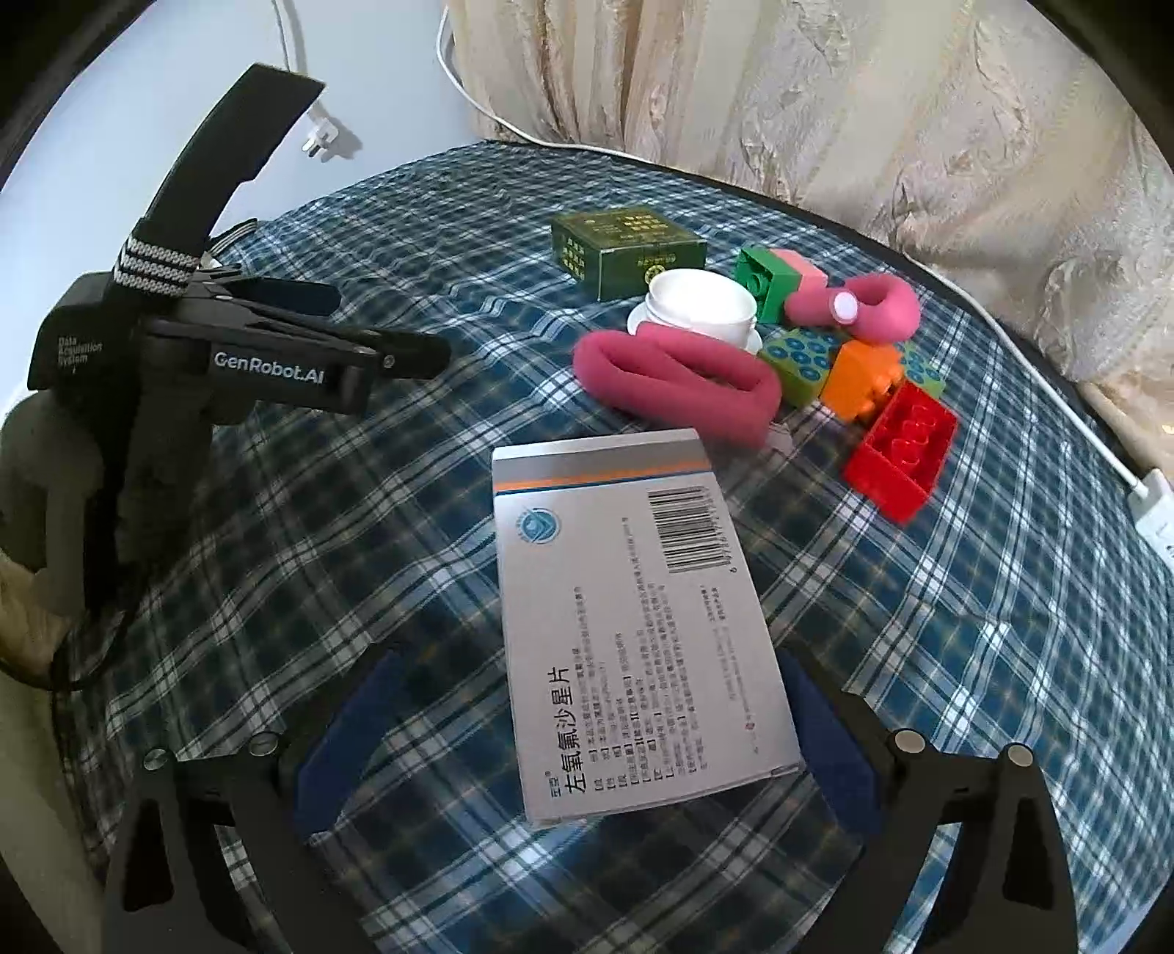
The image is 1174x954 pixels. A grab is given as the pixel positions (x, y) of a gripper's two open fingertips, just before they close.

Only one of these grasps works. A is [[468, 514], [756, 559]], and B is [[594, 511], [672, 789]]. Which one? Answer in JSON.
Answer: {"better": "A", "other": "too_narrow"}

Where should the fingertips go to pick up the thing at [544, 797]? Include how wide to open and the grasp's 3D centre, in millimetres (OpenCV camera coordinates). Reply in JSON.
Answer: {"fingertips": [[469, 634], [767, 591]], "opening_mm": 86, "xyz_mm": [10, 27, 121]}

